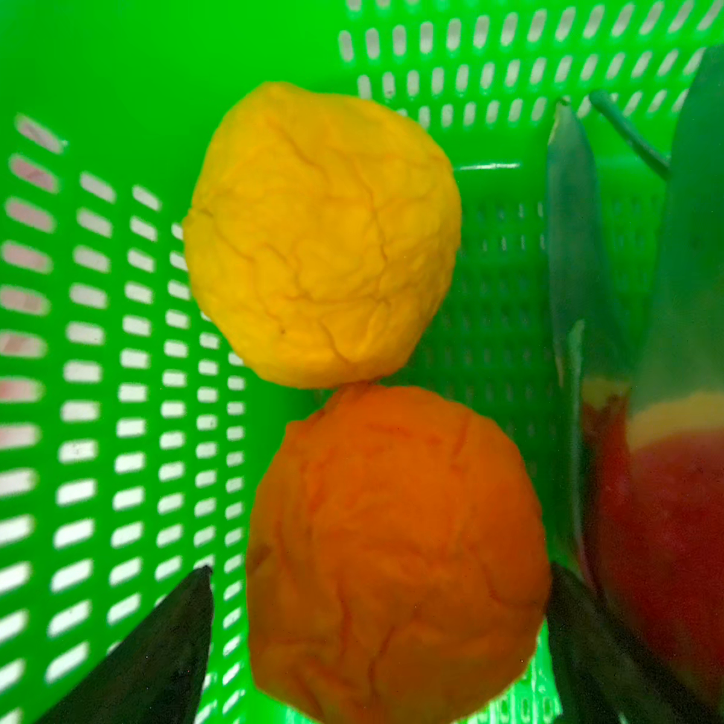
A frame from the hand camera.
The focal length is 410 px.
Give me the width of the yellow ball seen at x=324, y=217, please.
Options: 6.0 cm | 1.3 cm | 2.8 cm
6.0 cm

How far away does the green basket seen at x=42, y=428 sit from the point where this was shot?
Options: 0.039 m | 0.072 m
0.072 m

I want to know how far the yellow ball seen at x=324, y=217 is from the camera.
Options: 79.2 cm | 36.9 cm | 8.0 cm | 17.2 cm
8.0 cm

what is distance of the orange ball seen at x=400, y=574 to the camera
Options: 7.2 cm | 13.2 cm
7.2 cm

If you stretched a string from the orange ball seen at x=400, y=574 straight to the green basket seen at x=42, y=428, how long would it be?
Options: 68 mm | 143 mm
68 mm

